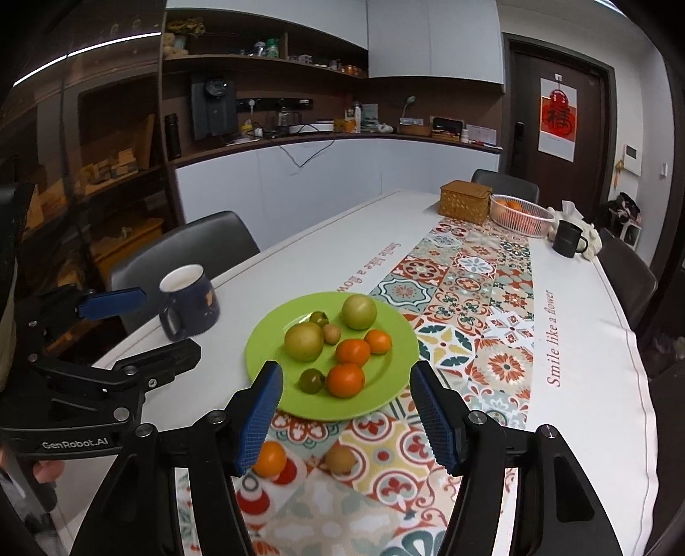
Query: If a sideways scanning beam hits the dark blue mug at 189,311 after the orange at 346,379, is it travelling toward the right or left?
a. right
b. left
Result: b
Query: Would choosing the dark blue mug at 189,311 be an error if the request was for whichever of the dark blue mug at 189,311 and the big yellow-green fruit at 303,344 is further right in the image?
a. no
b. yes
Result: b
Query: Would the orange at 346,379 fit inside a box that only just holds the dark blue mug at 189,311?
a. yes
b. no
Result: a
